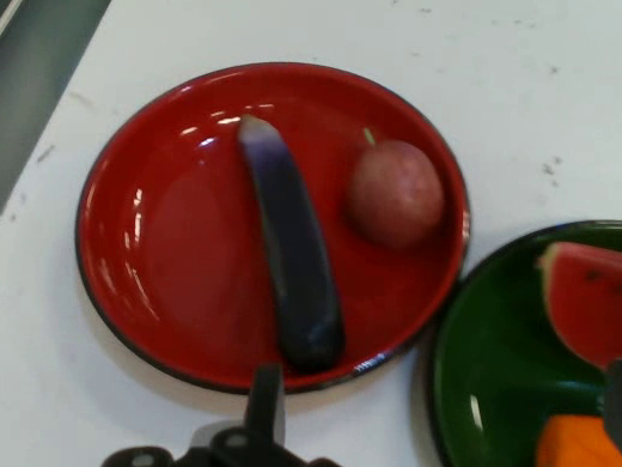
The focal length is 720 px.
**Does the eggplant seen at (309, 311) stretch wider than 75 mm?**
No

